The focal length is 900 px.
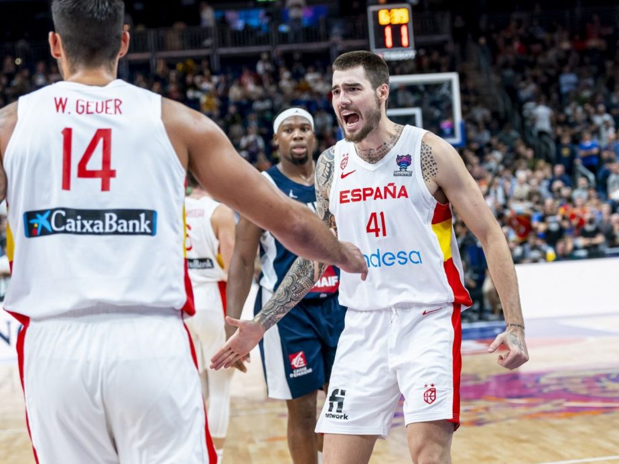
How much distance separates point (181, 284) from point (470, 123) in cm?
1882

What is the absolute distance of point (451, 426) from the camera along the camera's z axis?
12.4 ft

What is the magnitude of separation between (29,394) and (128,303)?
0.39 m

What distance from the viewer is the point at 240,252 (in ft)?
17.9

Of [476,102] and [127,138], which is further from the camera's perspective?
[476,102]

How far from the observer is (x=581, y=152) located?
18.4 metres

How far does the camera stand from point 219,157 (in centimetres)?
266

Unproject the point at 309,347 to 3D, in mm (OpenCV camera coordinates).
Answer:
(2, 693, 5408)

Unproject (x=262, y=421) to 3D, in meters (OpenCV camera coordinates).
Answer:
(-0.44, 1.76, 8.37)

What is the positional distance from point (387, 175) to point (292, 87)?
17.9m

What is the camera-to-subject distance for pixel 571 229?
15.5m

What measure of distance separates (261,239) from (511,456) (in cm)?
242

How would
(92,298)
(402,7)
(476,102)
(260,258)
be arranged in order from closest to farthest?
(92,298)
(260,258)
(402,7)
(476,102)

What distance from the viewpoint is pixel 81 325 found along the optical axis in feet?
8.25

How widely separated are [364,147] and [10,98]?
18966mm

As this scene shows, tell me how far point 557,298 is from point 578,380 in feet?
15.7

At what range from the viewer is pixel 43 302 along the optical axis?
2.53 metres

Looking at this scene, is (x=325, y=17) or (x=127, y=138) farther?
(x=325, y=17)

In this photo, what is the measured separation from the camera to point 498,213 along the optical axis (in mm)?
15951

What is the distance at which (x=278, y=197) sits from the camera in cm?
275

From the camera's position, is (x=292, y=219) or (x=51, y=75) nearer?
(x=292, y=219)

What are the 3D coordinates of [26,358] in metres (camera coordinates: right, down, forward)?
(-0.80, 0.36, 2.56)

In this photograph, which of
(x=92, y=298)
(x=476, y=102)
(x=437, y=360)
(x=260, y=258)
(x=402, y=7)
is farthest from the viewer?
(x=476, y=102)
